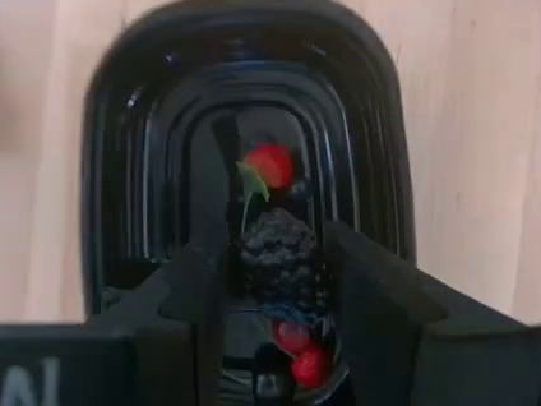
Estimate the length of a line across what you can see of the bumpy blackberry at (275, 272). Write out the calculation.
Physical size: about 1.9 cm
Edges: (244, 283), (320, 257)
Size in pixels = sqrt((320 - 244)^2 + (283 - 257)^2) = 80 px
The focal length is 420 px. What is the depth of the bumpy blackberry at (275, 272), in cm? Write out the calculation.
Distance from the camera = focal length * physical size / size in pixels = 420 * 1.9 / 80 = 10.0 cm
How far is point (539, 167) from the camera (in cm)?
21.7
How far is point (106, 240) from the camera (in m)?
0.205
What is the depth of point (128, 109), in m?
0.217
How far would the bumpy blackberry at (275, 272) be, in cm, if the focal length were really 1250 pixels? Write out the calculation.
Distance from the camera = focal length * physical size / size in pixels = 1250 * 1.9 / 80 = 29.7 cm
